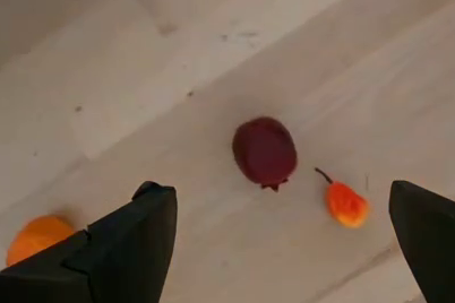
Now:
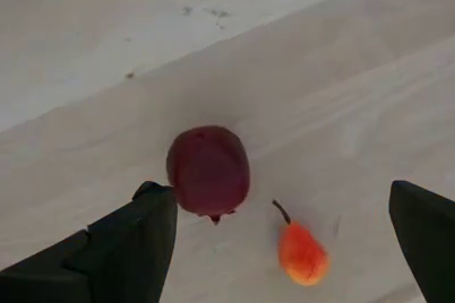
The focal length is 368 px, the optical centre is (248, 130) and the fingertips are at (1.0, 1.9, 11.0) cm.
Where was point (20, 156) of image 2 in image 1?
[118, 168]
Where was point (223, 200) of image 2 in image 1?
[279, 172]
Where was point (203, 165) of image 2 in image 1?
[261, 146]
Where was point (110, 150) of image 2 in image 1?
[185, 152]
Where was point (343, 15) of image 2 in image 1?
[338, 18]
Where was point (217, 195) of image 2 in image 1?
[275, 168]
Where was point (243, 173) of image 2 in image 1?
[291, 149]
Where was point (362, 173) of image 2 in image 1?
[380, 135]
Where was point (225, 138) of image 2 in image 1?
[273, 124]
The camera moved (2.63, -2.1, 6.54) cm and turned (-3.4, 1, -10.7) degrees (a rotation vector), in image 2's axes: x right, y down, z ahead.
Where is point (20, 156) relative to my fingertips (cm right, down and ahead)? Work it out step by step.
Match in image 1: (118, 168)
Lens distortion: small
With the camera's turn undone = (118, 168) rotated by (3.4, -1, 10.7) degrees = (108, 121)
Parallax in x = 108 - 20 = 88 px
Pixels from centre = 108 - 248 = -140 px
Depth = (focal length × move right - pixels from centre × move ahead) / parallax = (368 × 2.63 - (-140) × 6.54) / 88 = (967.84 - (-915.6)) / 88 = 1883.44 / 88 = 21.4 cm
Right of the camera ≈ -13.4 cm
Down from the camera ≈ 1.6 cm
Offset = (right, down, depth) - fingertips = (-13.4, 1.6, 21.4) - (1.0, 1.9, 11.0) = (-14.4, -0.3, 10.4) cm
Would the fingertips close on that exact spot? no
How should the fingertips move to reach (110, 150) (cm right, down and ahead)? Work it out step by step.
Match in image 1: (185, 152)
Lens distortion: small
With the camera's turn undone = (185, 152) rotated by (3.4, -1, 10.7) degrees = (177, 118)
Parallax in x = 177 - 110 = 67 px
Pixels from centre = 177 - 248 = -71 px
Depth = (focal length × move right - pixels from centre × move ahead) / parallax = (368 × 2.63 - (-71) × 6.54) / 67 = (967.84 - (-464.34)) / 67 = 1432.18 / 67 = 21.4 cm
Right of the camera = (x - centre x) × depth / focal length = (110 - 248) × 21.4 / 368 = -8.0 cm
Down from the camera = (y - centre y) × depth / focal length = (150 - 130) × 21.4 / 368 = 1.2 cm
Offset = (right, down, depth) - fingertips = (-8.0, 1.2, 21.4) - (1.0, 1.9, 11.0) = (-9.0, -0.7, 10.4) cm
Would the fingertips close on that exact spot? no
